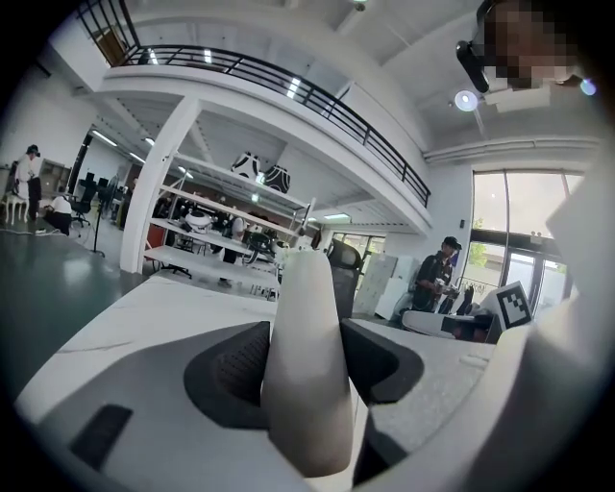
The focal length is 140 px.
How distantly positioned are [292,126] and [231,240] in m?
1.769

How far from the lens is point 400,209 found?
2.450 meters

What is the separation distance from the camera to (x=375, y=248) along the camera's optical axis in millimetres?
4470

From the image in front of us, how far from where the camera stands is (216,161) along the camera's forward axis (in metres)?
3.429

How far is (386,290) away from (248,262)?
10.685 ft

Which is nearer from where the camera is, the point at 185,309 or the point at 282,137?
the point at 185,309

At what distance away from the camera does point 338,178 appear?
2.719m

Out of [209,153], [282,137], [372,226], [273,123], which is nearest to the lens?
[273,123]

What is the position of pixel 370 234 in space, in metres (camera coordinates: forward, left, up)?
(4.664, -2.187, 0.416)

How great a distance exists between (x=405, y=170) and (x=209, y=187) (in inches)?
251.92

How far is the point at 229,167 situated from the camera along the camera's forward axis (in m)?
3.653

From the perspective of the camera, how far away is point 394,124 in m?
2.578

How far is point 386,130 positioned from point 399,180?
4.846ft

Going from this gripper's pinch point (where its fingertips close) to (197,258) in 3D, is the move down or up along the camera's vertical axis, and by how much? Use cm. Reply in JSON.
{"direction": "down", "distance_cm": 10.9}

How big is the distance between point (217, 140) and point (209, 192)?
9.986ft

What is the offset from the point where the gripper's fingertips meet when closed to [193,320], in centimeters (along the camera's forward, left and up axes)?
(19.8, 30.9, -14.4)

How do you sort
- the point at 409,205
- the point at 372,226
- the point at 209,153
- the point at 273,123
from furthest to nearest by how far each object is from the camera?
the point at 372,226 → the point at 209,153 → the point at 409,205 → the point at 273,123

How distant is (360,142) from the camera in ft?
7.265

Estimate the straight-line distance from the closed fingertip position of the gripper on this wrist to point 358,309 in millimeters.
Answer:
4295

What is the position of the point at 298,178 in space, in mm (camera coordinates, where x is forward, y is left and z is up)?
(3216, 175, 1624)

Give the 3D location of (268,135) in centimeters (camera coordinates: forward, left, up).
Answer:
(206.5, 63.0, 188.7)

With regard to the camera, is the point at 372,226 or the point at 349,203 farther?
the point at 372,226

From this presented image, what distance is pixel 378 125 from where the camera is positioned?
2443 millimetres

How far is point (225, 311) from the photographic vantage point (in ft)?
1.344

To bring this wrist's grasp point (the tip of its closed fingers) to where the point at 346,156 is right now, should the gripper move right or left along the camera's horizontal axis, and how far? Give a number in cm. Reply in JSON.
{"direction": "right", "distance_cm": 58.6}

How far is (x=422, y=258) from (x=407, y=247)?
51.7 centimetres

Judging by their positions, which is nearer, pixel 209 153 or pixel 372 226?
pixel 209 153
